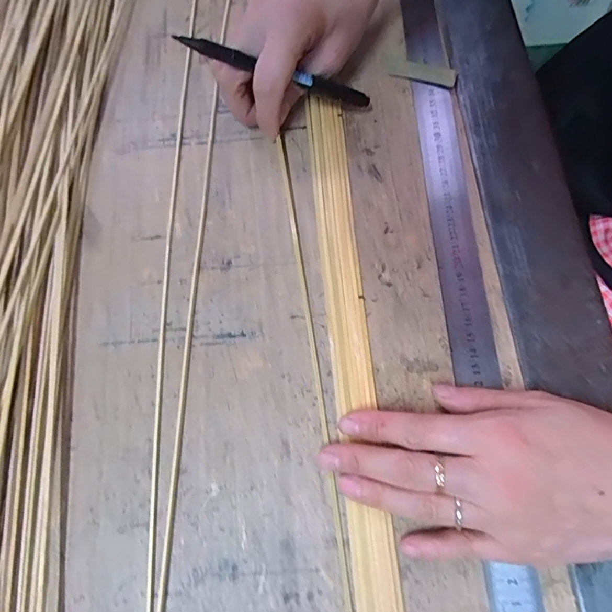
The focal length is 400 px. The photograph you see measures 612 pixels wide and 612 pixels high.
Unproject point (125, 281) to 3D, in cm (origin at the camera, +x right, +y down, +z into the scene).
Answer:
(-12.2, -1.7, 27.2)

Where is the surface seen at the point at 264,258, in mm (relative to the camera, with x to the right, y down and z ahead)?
(-28, -32, 274)

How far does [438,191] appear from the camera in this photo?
0.929ft

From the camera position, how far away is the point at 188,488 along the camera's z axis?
23.3 centimetres

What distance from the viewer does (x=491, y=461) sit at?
0.655 feet

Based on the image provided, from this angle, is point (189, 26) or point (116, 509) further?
point (189, 26)

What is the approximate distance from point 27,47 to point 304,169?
23.0 cm

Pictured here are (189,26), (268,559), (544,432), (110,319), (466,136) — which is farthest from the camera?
(189,26)

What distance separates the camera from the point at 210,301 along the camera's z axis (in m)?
0.266

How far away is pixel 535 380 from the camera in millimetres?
243

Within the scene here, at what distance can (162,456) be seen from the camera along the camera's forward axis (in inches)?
9.36

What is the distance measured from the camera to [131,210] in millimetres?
288

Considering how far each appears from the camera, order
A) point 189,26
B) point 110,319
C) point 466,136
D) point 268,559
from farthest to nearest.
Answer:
point 189,26 → point 466,136 → point 110,319 → point 268,559

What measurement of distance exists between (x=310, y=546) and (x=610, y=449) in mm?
158

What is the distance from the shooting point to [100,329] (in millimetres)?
263

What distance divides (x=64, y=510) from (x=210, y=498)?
0.276ft

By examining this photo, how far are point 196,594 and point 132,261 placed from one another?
0.668 ft

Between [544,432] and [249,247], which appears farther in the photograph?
[249,247]

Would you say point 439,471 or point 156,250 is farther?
point 156,250

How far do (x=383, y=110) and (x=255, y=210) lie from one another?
4.94 inches

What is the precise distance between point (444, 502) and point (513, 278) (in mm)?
144

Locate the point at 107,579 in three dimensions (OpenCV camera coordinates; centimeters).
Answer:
(-10.9, 15.0, 22.1)

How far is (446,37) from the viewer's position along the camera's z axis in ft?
1.054
